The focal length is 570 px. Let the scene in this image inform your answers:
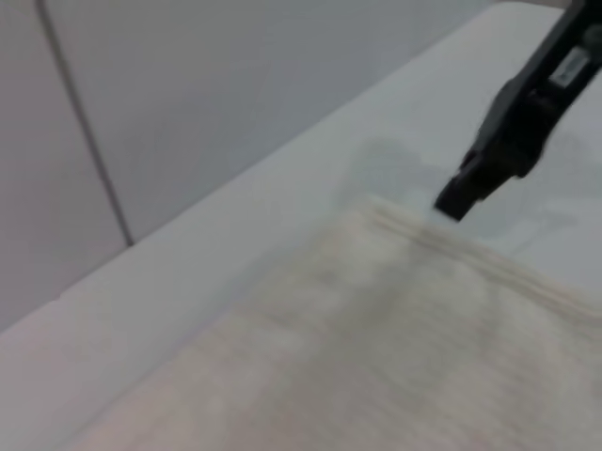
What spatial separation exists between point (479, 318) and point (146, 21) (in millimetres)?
291

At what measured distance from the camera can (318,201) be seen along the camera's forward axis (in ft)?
1.541

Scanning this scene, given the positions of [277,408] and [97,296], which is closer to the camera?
[277,408]

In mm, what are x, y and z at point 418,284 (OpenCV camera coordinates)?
(83, 38, 387)

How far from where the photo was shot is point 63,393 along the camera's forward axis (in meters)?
0.356

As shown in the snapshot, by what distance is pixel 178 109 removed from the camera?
0.435 m

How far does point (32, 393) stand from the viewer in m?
0.359

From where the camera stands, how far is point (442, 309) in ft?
1.205

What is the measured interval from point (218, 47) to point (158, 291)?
0.190m

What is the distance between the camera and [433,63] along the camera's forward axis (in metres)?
0.630

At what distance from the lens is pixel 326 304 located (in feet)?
1.253

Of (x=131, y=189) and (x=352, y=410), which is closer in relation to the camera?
(x=352, y=410)

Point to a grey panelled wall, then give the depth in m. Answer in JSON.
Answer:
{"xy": [235, 85], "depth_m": 0.466}

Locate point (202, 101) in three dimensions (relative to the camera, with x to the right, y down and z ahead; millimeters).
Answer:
(-72, -99, 449)

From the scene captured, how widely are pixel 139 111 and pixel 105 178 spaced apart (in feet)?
0.177

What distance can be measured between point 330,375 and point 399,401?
0.043 metres

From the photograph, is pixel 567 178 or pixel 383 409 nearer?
pixel 383 409

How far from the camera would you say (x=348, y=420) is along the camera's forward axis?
0.316 m
